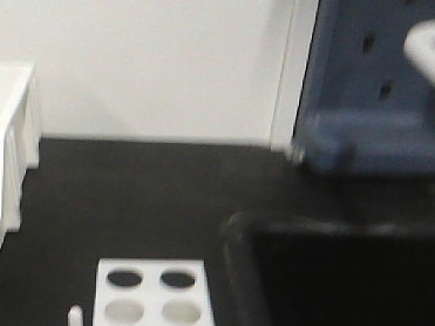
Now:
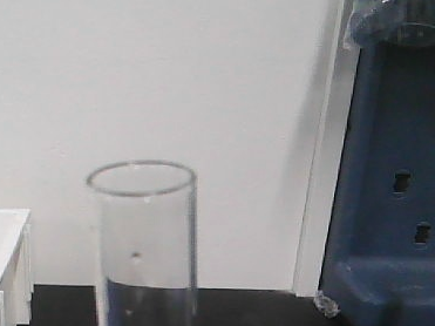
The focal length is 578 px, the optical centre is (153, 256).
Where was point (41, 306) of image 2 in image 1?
[48, 155]
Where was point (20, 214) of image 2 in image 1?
[26, 65]
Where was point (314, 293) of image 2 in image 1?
[287, 144]
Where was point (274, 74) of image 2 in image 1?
out of view
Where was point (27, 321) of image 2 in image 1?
[36, 165]
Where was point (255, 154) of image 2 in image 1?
[237, 13]
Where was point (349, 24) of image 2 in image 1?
out of view
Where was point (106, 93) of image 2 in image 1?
out of view
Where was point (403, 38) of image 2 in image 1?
out of view
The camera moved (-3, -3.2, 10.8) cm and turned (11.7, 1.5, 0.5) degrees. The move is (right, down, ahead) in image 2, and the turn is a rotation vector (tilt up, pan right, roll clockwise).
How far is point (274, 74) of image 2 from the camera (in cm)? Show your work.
In image 1: out of view, so can't triangulate
Estimated depth ≈ 58.3 cm
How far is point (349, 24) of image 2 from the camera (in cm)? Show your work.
In image 1: out of view, so can't triangulate
Estimated depth ≈ 48.6 cm
